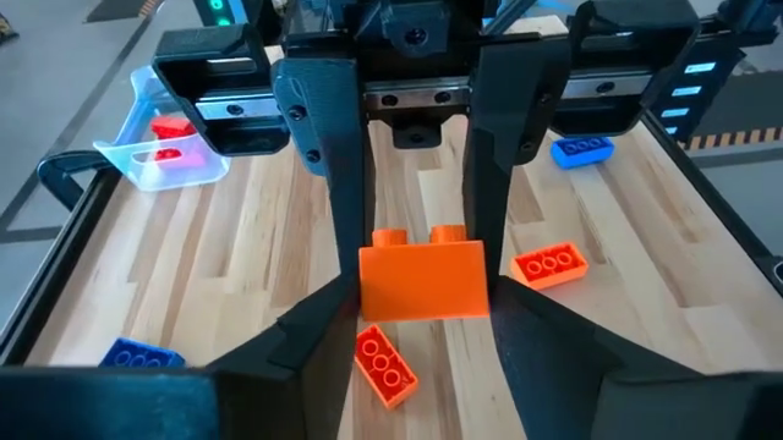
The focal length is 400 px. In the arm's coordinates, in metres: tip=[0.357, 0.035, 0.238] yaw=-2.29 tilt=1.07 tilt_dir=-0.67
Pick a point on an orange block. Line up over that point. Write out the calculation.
Orange block: at (422, 278)
Where the gripper would land: (430, 292)
Offset right in the image ~ -0.002 m
Offset up in the image ~ 0.001 m
Image right, in the arm's axes = (cos(yaw), sin(yaw)) = (cos(-2.29), sin(-2.29)) = (-0.659, -0.752)
Image up, in the arm's axes = (-sin(yaw), cos(yaw)) = (0.752, -0.659)
Move = offset right * image right + offset up * image up = -0.002 * (-0.659, -0.752) + 0.001 * (0.752, -0.659) = (0.002, 0.001) m
Target = tip + move = (0.357, 0.035) + (0.002, 0.001) = (0.359, 0.036) m
Length of the move = sqrt(0.002**2 + 0.001**2) = 0.002 m
Lined up before moving (within 0.02 m)? 0.002 < 0.02, so yes
